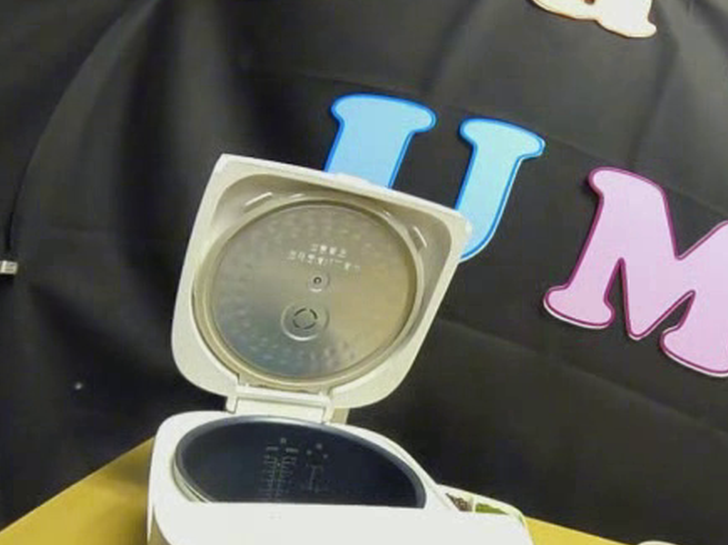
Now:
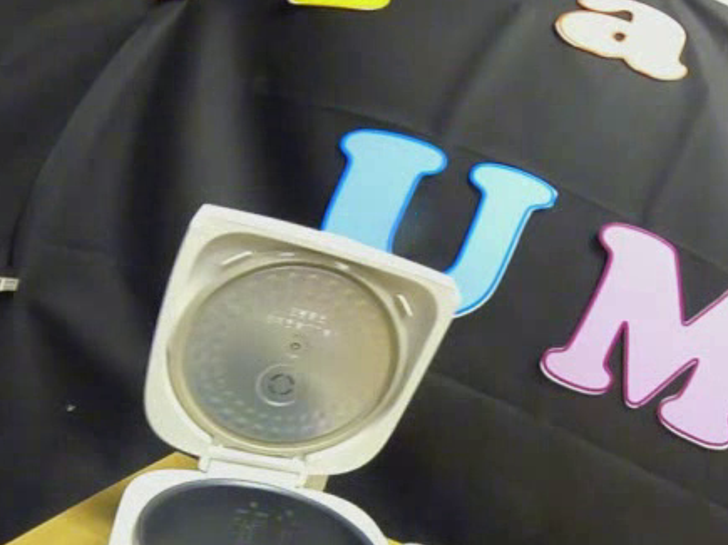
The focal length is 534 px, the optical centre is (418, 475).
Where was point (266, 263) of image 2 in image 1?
[286, 202]
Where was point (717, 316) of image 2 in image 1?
[708, 250]
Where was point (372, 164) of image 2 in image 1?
[364, 125]
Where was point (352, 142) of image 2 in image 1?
[342, 107]
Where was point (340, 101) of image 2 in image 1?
[327, 70]
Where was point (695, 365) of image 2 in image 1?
[692, 297]
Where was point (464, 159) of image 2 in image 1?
[452, 116]
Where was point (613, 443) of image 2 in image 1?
[619, 375]
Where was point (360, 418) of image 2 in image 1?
[382, 350]
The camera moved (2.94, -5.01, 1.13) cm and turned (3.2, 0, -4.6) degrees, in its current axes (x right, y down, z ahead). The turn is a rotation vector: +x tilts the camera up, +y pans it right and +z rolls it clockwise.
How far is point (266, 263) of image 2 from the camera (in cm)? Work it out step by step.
In image 1: (286, 202)
Lens distortion: too large to triangulate
Depth ≈ 38.0 cm
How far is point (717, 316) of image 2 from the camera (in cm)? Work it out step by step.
In image 1: (708, 250)
Lens distortion: too large to triangulate
Depth ≈ 71.4 cm
